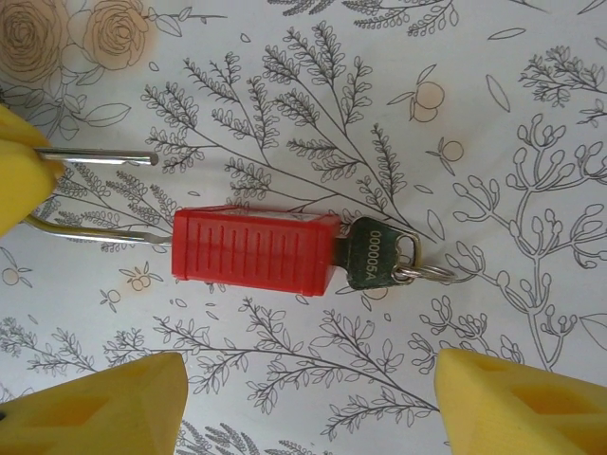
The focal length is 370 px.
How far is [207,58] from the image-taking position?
13.7 cm

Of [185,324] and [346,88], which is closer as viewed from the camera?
[346,88]

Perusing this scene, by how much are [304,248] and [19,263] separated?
0.466ft

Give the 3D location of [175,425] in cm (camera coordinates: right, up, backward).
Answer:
(-3.1, -4.7, -8.8)

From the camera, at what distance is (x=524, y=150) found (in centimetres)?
12.2

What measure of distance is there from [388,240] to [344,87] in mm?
56

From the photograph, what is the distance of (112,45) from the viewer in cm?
14.3

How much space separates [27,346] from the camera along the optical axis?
0.17m

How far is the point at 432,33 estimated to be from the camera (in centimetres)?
12.2

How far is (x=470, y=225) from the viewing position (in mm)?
127

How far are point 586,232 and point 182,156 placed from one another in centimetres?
14.5

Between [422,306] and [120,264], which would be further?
[120,264]

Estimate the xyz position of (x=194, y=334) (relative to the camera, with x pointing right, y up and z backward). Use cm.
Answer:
(-4.5, -4.4, -15.0)

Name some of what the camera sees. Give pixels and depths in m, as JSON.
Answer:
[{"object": "red padlock", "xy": [254, 251], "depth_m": 0.102}, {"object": "key", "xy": [372, 258], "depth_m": 0.132}]

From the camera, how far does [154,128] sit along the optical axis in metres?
0.14

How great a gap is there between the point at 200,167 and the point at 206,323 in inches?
2.45

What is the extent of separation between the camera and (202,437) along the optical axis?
0.509 ft

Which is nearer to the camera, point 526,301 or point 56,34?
point 526,301
